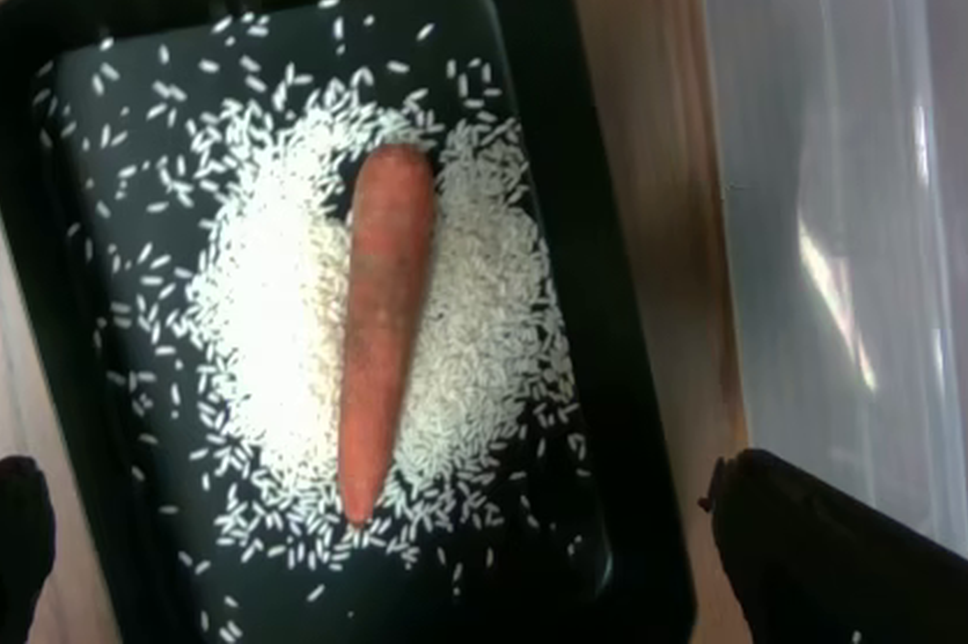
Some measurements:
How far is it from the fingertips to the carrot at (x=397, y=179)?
Approximately 161 mm
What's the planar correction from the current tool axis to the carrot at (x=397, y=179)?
Right by 7 mm, down by 23 mm
